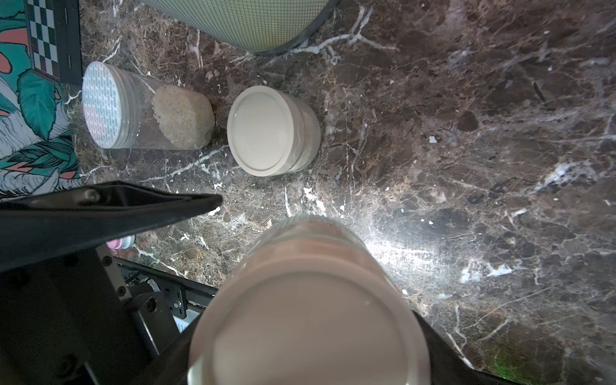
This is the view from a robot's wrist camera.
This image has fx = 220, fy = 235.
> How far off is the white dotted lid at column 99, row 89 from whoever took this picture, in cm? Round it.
23
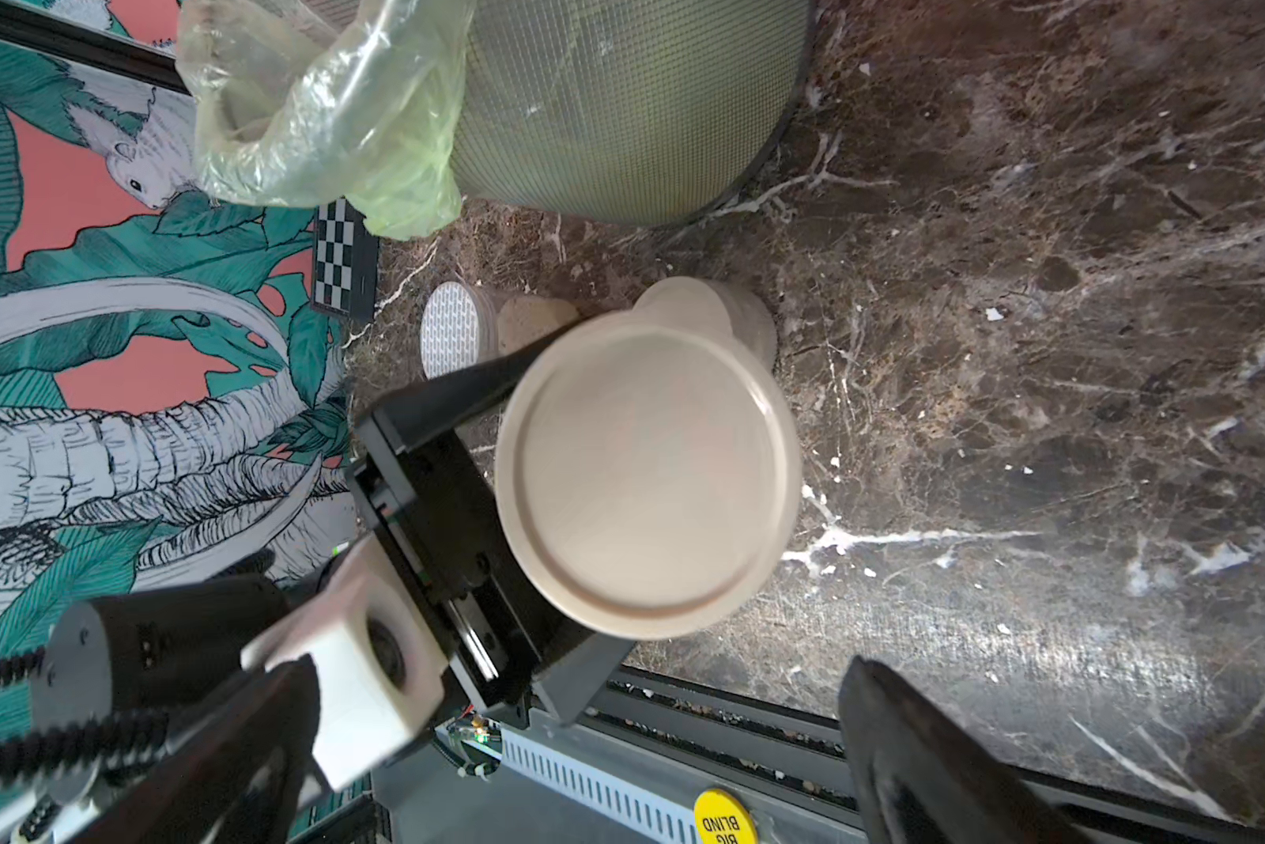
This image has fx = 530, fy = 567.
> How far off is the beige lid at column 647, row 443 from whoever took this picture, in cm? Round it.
14
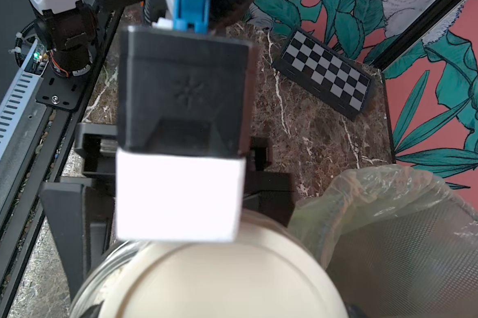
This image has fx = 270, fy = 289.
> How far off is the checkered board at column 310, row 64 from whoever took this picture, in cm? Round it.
67
